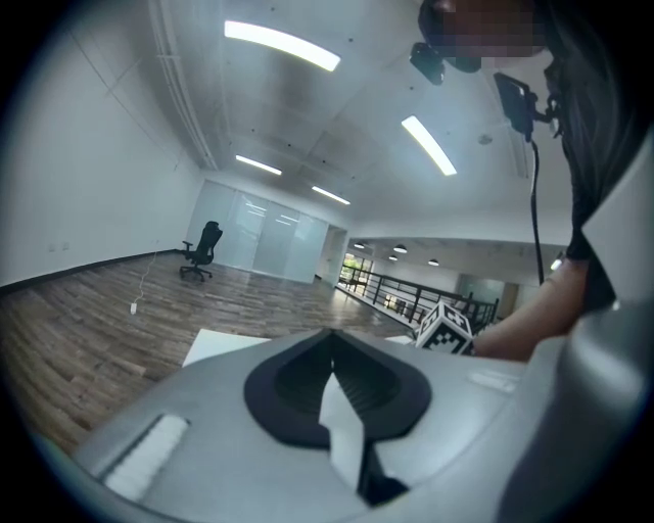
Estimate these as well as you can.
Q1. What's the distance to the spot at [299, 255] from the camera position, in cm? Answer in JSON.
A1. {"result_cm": 482.0}

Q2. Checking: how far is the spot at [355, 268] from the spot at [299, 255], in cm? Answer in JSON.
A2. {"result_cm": 181.8}

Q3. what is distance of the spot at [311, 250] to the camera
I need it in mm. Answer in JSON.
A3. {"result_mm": 4972}

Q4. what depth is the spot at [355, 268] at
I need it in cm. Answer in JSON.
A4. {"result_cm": 497.1}

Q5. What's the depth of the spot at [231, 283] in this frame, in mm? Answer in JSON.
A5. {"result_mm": 2733}

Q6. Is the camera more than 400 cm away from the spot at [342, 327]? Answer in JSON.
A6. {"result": false}

